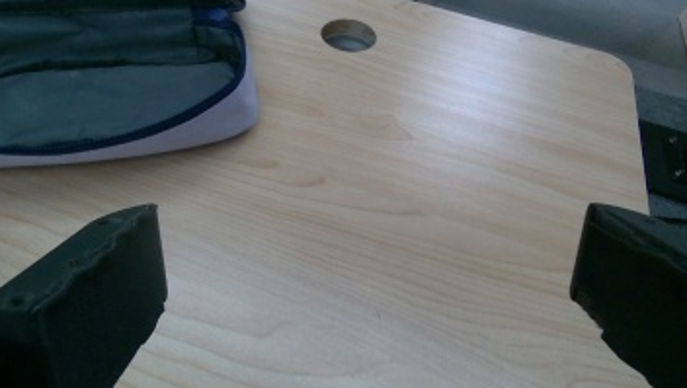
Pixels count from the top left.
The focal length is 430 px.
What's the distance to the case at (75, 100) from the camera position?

Close to 0.285 m.

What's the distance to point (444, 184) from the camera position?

Close to 0.287 m.

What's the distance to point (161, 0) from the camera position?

Close to 0.298 m.

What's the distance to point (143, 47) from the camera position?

Close to 0.314 m.

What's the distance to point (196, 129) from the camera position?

Close to 0.256 m.

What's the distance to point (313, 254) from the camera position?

Close to 0.246 m.

